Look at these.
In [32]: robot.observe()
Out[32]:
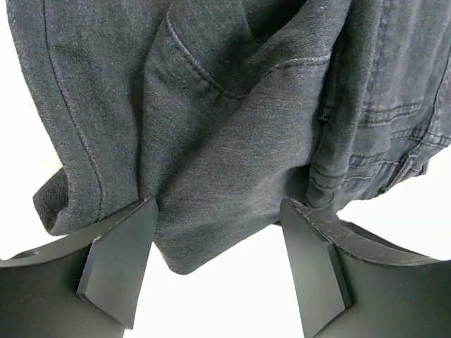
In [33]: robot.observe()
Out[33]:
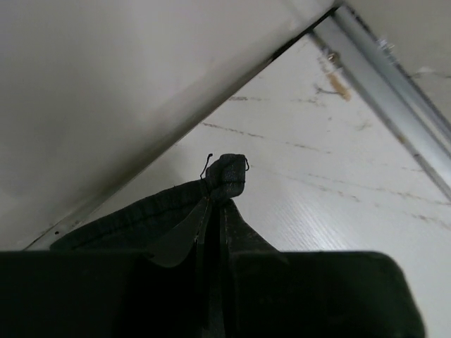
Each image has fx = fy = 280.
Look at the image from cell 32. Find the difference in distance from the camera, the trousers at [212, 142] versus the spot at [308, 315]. about 1.1 in
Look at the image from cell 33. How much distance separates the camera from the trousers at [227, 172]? about 5.9 in
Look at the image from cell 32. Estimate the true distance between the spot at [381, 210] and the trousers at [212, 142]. about 11.6 in
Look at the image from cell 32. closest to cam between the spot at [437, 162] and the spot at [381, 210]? the spot at [381, 210]
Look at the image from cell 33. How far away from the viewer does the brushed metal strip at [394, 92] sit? about 10.0 in
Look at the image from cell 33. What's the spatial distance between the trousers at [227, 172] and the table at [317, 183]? about 5.1 in
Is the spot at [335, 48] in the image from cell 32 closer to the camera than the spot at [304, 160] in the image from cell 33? yep
